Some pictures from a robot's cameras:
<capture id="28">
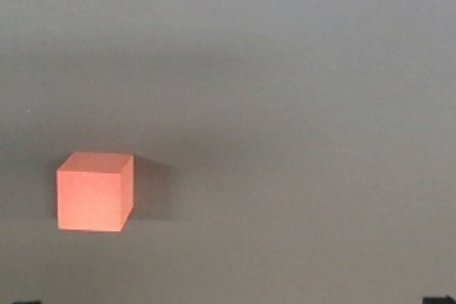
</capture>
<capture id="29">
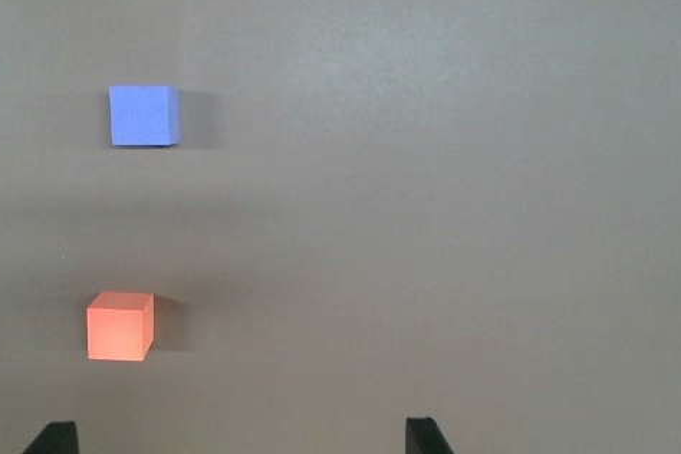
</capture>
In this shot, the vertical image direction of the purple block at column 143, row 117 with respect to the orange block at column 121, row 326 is up.
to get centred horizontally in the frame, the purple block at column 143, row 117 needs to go right.
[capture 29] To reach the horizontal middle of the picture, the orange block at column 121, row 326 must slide right.
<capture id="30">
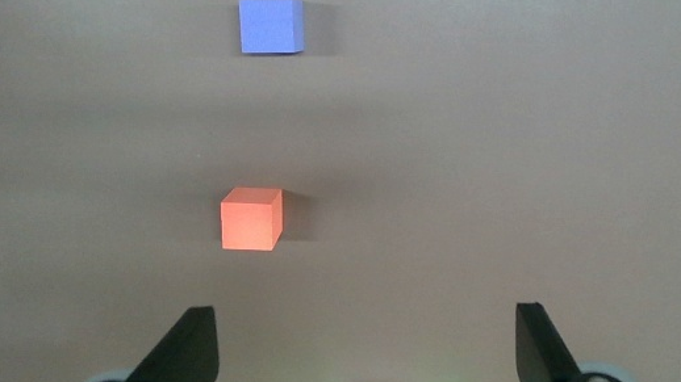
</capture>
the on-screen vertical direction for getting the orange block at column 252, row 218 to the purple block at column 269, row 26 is up
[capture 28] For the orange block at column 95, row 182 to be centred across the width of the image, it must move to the right.
